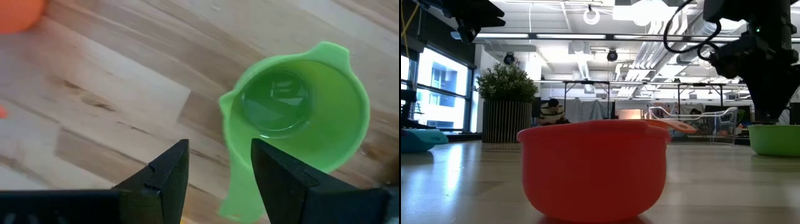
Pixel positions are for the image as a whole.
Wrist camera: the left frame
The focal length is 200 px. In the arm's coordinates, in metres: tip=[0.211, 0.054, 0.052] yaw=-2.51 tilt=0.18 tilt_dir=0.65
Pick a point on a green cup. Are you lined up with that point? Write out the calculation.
Green cup: pixel (293, 115)
Spot straight below the gripper: (225, 134)
Offset right in the picture ≈ 0.051 m
Offset up in the picture ≈ -0.004 m
Picture right, in the arm's axes = (cos(yaw), sin(yaw)) = (cos(-2.51), sin(-2.51)) = (-0.807, -0.590)
Picture up, in the arm's axes = (-sin(yaw), cos(yaw)) = (0.590, -0.807)
Move = offset right × picture right + offset up × picture up = 0.051 × (-0.807, -0.590) + (-0.004) × (0.590, -0.807) = (-0.044, -0.027) m
Target = tip + move = (0.211, 0.054) + (-0.044, -0.027) = (0.167, 0.027) m
Distance to move = √((-0.044)² + (-0.027)²) = 0.052 m
Lined up (within 0.02 m)? 0.052 ≥ 0.02, so no
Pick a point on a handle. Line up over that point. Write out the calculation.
Handle: pixel (233, 186)
Spot straight below the gripper: (225, 134)
Offset right in the picture ≈ 0.007 m
Offset up in the picture ≈ -0.041 m
Picture right, in the arm's axes = (cos(yaw), sin(yaw)) = (cos(-2.51), sin(-2.51)) = (-0.807, -0.590)
Picture up, in the arm's axes = (-sin(yaw), cos(yaw)) = (0.590, -0.807)
Move = offset right × picture right + offset up × picture up = 0.007 × (-0.807, -0.590) + (-0.041) × (0.590, -0.807) = (-0.030, 0.029) m
Target = tip + move = (0.211, 0.054) + (-0.030, 0.029) = (0.181, 0.083) m
Distance to move = √((-0.030)² + 0.029²) = 0.042 m
Lined up already (within 0.02 m)? 0.042 ≥ 0.02, so no
